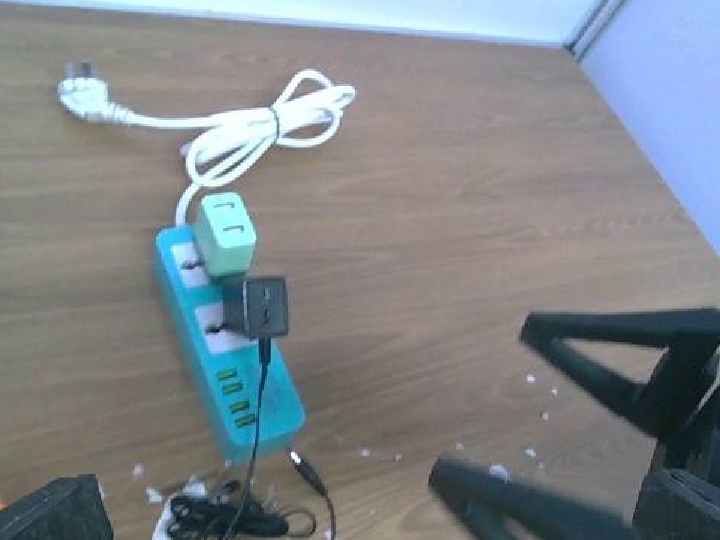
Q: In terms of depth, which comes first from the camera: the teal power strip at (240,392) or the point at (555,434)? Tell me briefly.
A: The teal power strip at (240,392), by the look of it.
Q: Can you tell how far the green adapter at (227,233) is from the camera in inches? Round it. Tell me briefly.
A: 14 inches.
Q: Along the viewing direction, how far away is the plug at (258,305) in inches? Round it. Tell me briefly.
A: Maybe 13 inches.
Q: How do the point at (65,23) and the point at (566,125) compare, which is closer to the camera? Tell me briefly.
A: That's the point at (65,23).
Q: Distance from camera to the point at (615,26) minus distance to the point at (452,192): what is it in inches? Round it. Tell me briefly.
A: Just about 10 inches.
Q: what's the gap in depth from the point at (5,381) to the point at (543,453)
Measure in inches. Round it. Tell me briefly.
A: 4 inches.
